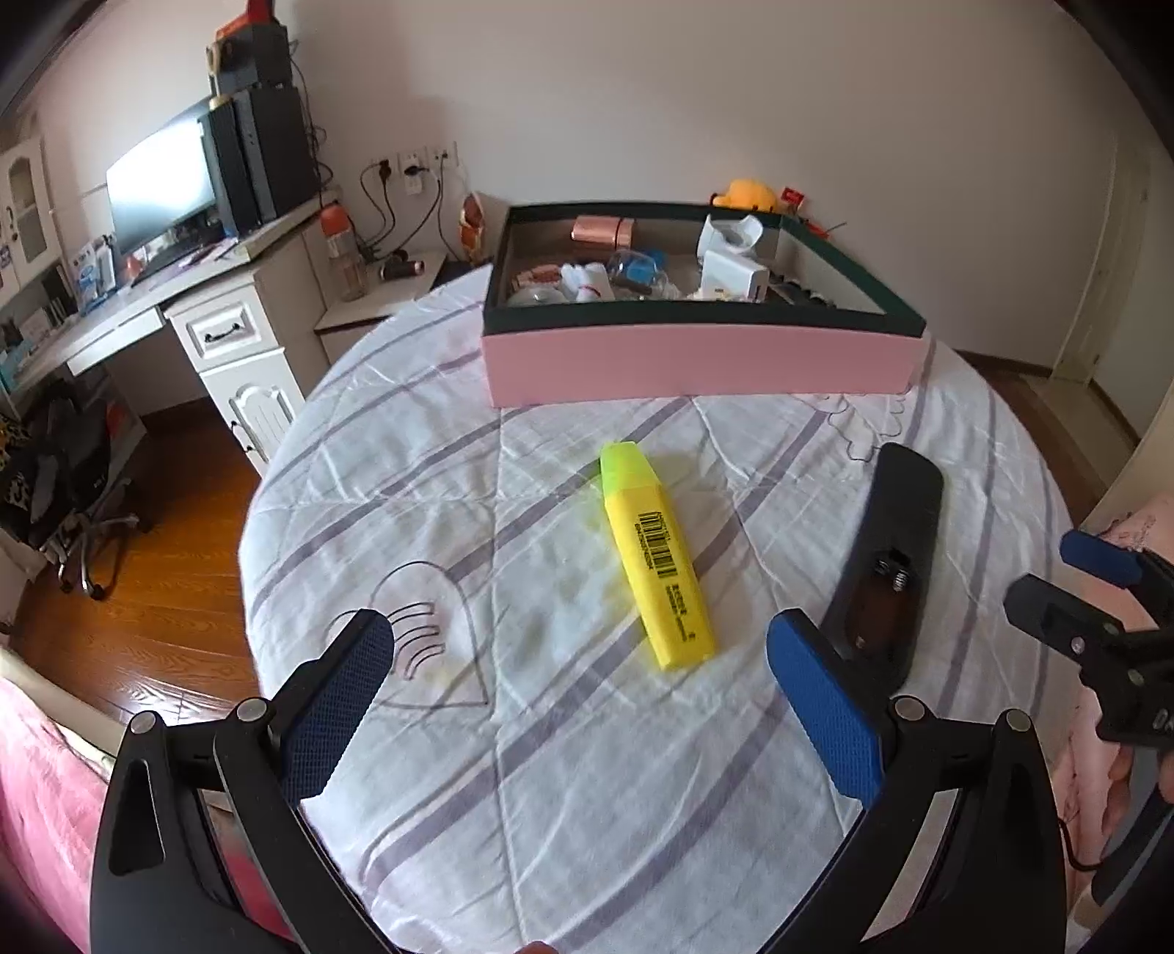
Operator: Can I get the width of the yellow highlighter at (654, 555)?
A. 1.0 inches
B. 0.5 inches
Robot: A
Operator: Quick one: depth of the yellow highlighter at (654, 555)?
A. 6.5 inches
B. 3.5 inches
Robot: A
